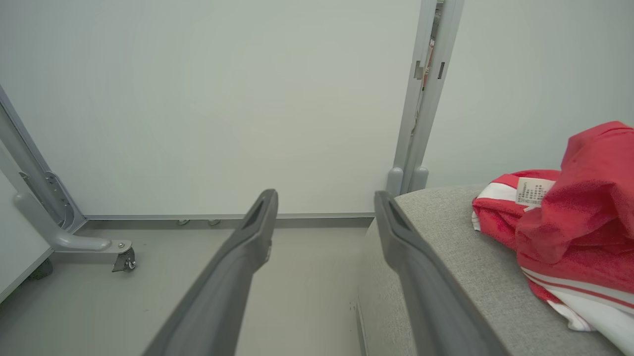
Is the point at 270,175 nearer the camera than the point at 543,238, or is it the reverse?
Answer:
The point at 543,238.
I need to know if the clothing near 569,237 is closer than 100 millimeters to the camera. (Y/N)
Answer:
N.
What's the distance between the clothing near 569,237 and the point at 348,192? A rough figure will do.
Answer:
Approx. 507 millimeters.
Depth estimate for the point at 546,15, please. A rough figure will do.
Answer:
Approx. 446 millimeters.
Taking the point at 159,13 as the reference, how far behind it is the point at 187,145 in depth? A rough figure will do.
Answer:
Approx. 146 millimeters.
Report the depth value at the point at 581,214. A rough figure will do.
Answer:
Approx. 173 millimeters.
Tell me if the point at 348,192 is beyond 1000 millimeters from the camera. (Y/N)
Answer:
N.
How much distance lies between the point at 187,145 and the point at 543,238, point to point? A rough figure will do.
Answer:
Approx. 654 millimeters.
